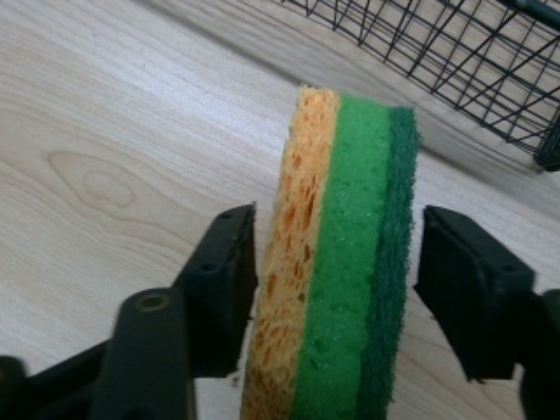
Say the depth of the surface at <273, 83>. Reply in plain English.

Roughly 17.1 cm.

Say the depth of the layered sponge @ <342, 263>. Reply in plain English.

Roughly 6.6 cm.

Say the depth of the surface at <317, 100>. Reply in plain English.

Roughly 7.5 cm.

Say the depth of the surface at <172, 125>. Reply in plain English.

Roughly 17.4 cm.

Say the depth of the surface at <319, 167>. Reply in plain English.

Roughly 7.0 cm.

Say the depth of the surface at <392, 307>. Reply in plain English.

Roughly 6.8 cm.

